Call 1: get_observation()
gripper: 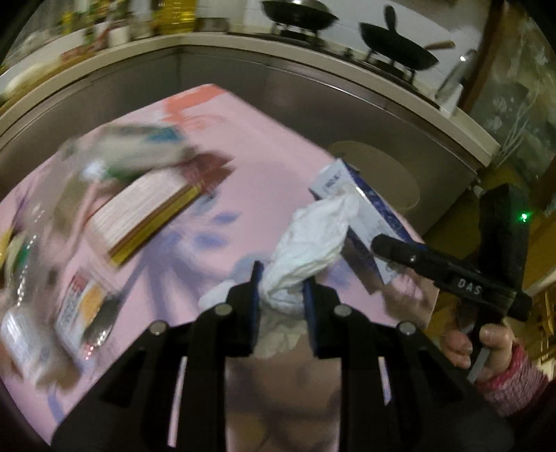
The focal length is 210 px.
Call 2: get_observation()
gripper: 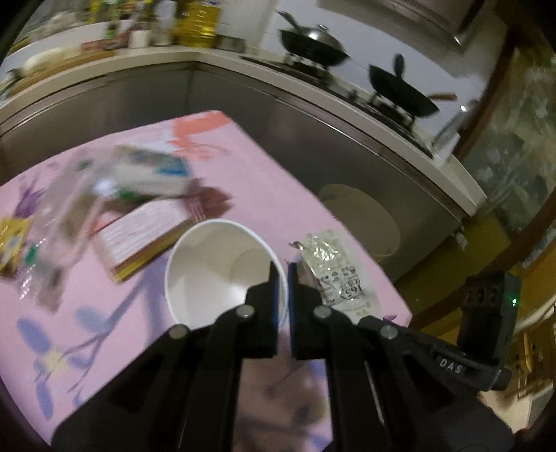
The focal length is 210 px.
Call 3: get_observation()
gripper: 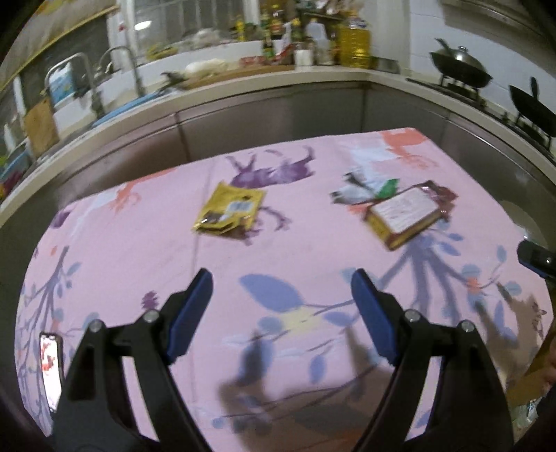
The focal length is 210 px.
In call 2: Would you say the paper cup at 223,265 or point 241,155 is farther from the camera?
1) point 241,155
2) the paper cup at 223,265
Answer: 1)
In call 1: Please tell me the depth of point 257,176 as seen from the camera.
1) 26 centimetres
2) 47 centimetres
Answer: 1)
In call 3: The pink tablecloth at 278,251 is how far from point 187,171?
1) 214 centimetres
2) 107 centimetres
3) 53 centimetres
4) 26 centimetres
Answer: 4)
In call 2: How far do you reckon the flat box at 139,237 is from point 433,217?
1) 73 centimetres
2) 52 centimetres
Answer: 1)
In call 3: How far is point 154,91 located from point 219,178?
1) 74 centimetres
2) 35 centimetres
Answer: 1)
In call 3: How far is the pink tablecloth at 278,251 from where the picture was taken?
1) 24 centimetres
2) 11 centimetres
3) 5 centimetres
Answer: 1)
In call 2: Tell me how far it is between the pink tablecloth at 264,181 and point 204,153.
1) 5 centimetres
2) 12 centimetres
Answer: 2)
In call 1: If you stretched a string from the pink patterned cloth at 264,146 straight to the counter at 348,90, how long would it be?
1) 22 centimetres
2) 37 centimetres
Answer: 2)
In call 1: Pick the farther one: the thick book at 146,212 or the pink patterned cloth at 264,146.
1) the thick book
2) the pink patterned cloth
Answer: 2)
